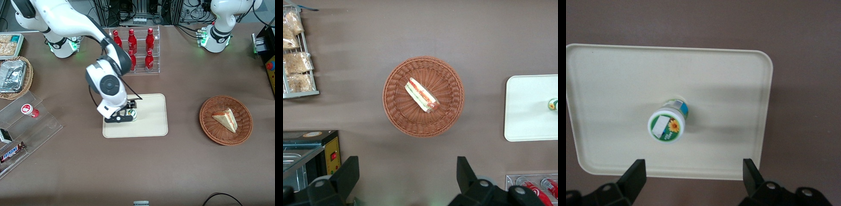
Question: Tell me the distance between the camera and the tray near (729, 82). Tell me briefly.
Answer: It's about 31.2 cm away.

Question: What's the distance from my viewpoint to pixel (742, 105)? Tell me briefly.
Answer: About 32.3 cm.

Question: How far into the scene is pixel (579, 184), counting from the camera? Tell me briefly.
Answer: Its depth is about 37.2 cm.

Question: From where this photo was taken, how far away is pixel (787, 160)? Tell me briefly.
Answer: That's 35.6 cm.

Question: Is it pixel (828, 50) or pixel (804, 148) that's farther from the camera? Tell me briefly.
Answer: It would be pixel (804, 148).

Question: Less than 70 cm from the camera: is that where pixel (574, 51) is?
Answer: Yes

